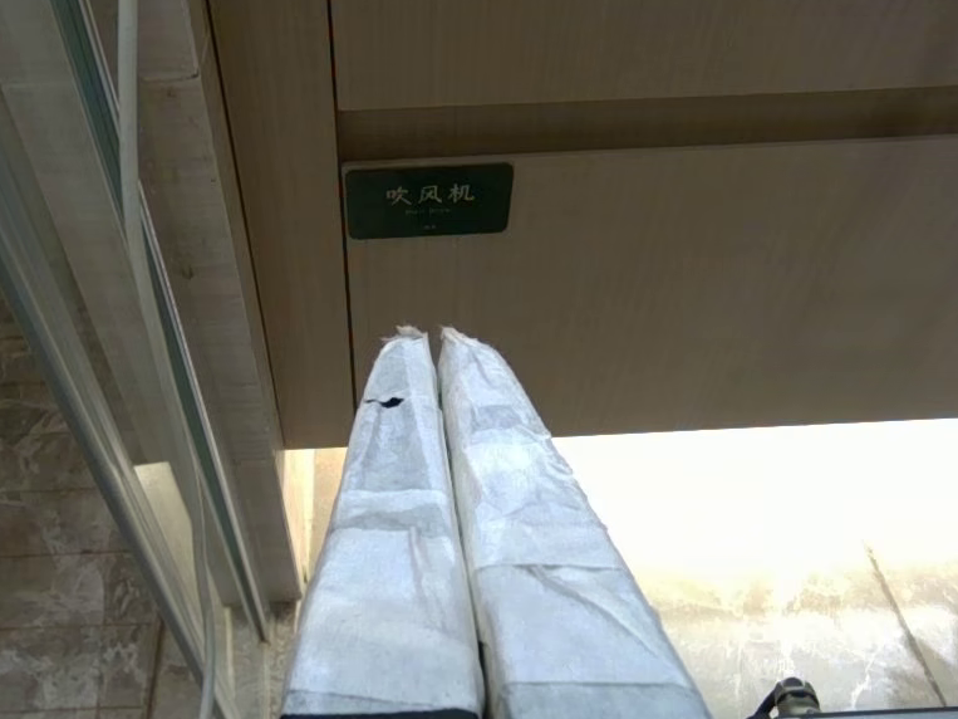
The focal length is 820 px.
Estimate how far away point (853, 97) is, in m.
0.452
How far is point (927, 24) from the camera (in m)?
0.419
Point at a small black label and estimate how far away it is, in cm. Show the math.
Location: (428, 200)
Edges: (344, 205), (512, 197)
Span in the image = √((512 - 344)² + (205 - 197)²) = 168 px
Actual span ≈ 10.1 cm
Distance from the camera = focal length × actual span / span in the image = 820 × 10.1 / 168 = 49.3 cm
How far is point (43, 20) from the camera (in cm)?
29.3
